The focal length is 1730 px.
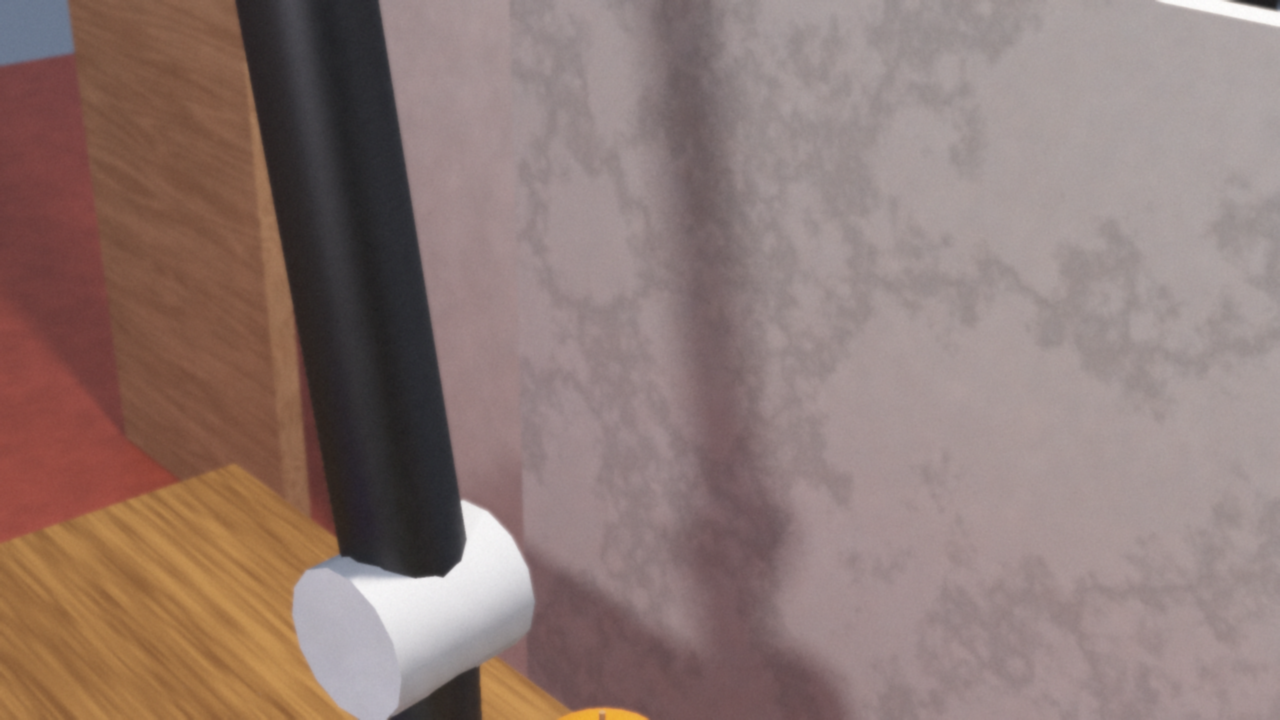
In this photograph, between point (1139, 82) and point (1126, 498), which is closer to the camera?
point (1139, 82)

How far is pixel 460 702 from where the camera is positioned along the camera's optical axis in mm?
569

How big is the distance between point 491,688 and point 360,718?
0.892 ft

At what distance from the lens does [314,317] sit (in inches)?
20.46

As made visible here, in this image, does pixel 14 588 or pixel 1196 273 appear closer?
pixel 1196 273

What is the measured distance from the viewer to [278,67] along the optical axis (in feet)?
1.62

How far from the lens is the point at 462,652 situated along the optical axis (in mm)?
554

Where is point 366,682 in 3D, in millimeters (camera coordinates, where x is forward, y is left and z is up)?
(548, 87, -102)

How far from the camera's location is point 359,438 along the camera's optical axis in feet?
1.74

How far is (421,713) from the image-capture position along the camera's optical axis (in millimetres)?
563

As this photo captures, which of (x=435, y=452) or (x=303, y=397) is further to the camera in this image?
(x=303, y=397)

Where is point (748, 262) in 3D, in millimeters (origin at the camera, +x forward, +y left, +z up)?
(963, -60, 54)

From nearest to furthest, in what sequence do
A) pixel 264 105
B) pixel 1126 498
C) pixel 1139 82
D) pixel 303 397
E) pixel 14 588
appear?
pixel 264 105, pixel 1139 82, pixel 1126 498, pixel 14 588, pixel 303 397

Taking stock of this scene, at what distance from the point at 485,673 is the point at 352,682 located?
28.8 centimetres

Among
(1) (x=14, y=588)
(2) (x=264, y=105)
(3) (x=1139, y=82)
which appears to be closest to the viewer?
(2) (x=264, y=105)

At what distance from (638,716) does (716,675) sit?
0.41m

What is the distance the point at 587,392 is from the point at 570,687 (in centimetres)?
24.3

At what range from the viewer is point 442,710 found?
1.854ft

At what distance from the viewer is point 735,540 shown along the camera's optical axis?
1.04 m

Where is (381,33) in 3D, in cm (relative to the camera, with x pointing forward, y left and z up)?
(50.9, 7.6, 9.6)

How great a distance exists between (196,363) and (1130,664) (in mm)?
1772

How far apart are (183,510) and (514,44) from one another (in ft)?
1.14

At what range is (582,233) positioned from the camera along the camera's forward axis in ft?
3.53
